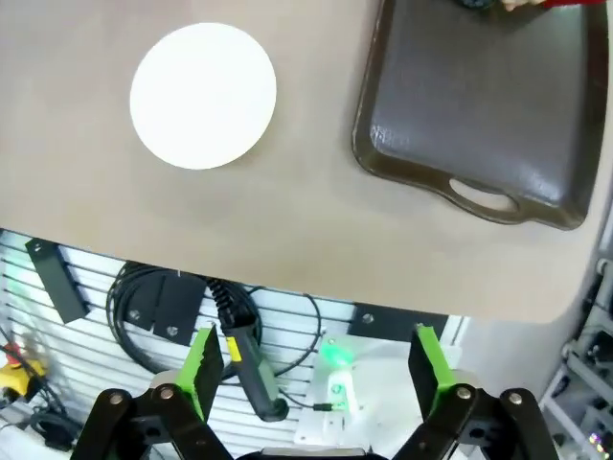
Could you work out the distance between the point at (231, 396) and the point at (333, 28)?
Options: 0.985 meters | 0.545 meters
0.545 meters
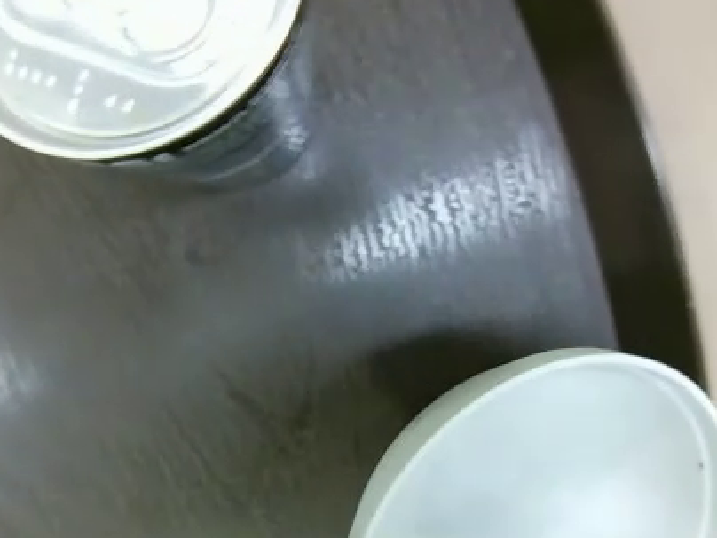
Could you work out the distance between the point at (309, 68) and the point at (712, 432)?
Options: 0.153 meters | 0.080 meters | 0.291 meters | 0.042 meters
0.153 meters
